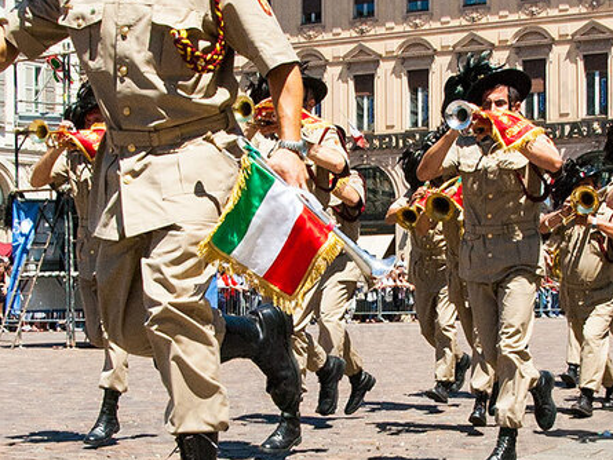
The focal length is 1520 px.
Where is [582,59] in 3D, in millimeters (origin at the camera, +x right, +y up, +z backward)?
(9775, 6032, -53686)

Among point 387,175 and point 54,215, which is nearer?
point 54,215

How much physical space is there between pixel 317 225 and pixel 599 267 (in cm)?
777

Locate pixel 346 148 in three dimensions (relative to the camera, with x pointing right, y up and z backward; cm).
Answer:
(29, 60, -1107)

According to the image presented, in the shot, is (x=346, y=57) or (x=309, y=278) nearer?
(x=309, y=278)

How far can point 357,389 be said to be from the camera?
37.7 feet

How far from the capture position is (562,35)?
5384 centimetres

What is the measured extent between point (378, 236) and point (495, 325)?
148 feet

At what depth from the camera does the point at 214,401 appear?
16.1 ft

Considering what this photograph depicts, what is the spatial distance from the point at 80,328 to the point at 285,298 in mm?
23525

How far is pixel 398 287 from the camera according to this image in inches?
1546

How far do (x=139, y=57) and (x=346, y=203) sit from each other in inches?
239

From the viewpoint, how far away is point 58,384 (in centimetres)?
1541

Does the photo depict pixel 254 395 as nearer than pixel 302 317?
No

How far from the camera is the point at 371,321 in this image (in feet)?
124

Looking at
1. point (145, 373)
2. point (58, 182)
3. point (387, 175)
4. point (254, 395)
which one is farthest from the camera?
point (387, 175)

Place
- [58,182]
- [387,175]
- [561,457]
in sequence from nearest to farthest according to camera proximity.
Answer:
1. [561,457]
2. [58,182]
3. [387,175]

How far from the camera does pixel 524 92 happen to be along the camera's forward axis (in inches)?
359

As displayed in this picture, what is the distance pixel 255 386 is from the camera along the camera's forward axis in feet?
49.3

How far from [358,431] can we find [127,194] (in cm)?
606

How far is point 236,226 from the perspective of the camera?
16.1 feet

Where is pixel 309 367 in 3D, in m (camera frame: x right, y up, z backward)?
(0.02, -0.98, -10.82)

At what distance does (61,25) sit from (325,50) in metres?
54.2
